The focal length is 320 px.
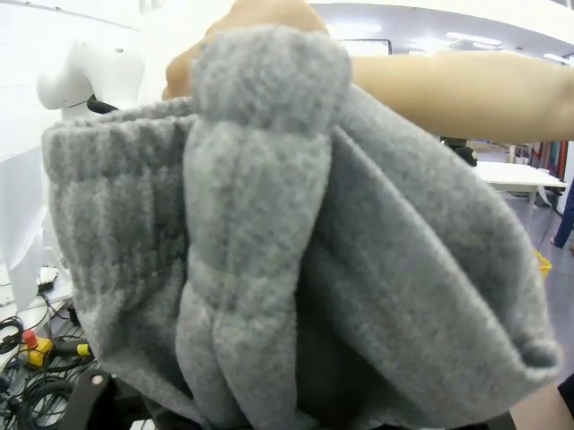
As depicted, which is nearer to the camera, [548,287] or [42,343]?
[42,343]

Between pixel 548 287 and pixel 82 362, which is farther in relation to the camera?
pixel 548 287

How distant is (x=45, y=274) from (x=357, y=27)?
527.3 cm

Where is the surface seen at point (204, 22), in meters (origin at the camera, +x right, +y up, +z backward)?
(-1.129, 2.726, -3.748)

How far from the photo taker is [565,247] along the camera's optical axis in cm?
251.5

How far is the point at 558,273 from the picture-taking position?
2.123m

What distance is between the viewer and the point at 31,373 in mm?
577

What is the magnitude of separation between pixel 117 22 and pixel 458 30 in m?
4.935

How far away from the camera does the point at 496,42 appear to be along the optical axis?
13.317 ft

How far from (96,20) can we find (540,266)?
513.1 cm

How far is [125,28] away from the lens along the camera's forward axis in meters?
3.409

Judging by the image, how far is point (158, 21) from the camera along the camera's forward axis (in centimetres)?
374.6

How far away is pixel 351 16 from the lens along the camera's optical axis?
3.928 meters

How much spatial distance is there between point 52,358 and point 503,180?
2.236m

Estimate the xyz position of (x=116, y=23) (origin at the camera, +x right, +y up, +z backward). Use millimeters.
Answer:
(-2209, 2558, -3199)

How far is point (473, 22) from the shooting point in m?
3.421

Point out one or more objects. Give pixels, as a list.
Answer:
- pants (260,251)

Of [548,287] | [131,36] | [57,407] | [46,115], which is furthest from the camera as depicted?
[131,36]
